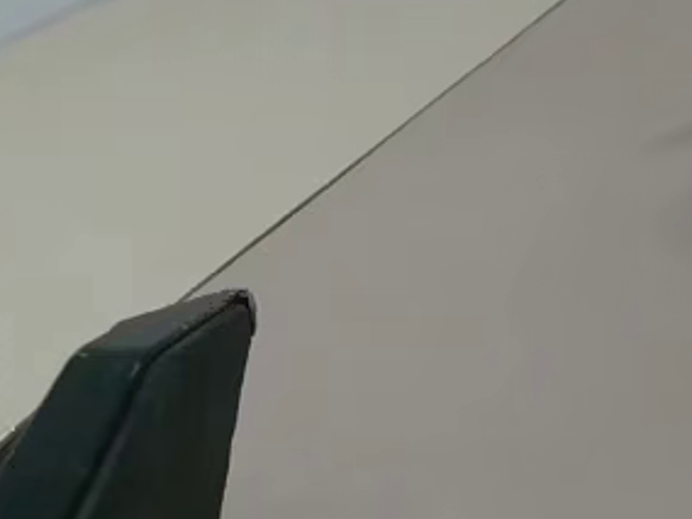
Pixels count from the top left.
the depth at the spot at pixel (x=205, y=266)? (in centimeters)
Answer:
Maybe 37.9 cm.
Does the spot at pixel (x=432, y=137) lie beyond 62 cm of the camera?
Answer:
nope
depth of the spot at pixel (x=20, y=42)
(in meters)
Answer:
0.706 m, roughly.
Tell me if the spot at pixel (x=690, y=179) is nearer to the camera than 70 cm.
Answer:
yep
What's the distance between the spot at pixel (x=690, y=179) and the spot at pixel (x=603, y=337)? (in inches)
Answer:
About 3.6 in.
